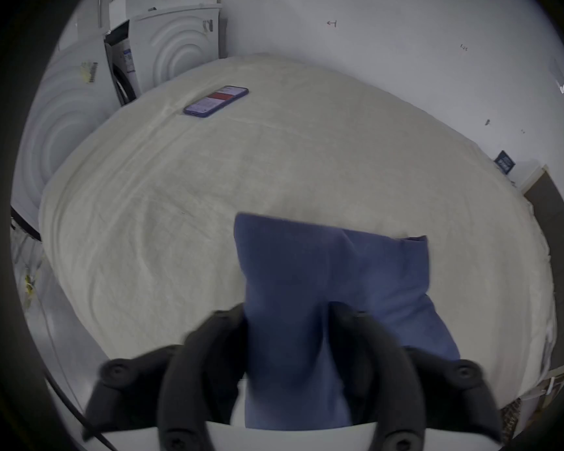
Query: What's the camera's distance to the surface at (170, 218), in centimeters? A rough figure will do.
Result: The surface at (170, 218) sits 22 cm from the camera.
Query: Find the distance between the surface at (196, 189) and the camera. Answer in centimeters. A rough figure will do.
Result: The camera sees the surface at (196, 189) at a depth of 24 cm.
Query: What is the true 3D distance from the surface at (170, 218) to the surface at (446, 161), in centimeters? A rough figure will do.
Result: The surface at (446, 161) lies at a distance from the surface at (170, 218) of about 65 cm.
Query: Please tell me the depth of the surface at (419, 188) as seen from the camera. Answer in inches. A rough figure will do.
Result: The surface at (419, 188) is at a depth of 11 in.
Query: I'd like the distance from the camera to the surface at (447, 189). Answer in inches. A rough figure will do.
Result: From where the picture was taken, the surface at (447, 189) is about 12 in away.
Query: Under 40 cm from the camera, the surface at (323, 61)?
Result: No
